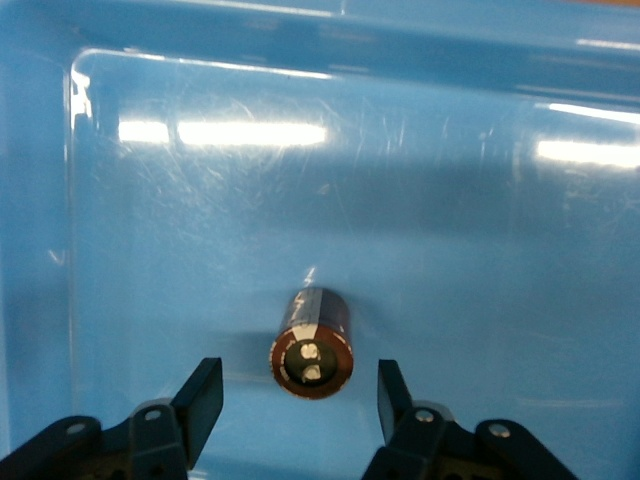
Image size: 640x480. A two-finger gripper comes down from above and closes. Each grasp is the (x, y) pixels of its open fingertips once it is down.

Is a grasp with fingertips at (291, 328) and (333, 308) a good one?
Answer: No

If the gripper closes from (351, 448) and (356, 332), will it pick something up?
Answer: No

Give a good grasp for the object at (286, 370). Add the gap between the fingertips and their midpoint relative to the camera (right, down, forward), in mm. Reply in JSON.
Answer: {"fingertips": [[257, 320], [377, 339]], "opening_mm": 53, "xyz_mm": [-2, 37, 169]}

